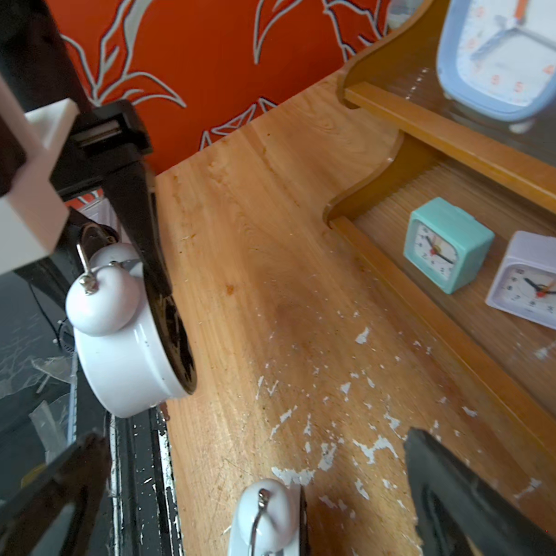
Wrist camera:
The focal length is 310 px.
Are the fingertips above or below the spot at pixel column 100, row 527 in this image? above
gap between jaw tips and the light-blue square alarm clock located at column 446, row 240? ~245 millimeters
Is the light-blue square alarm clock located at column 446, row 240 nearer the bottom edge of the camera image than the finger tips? no
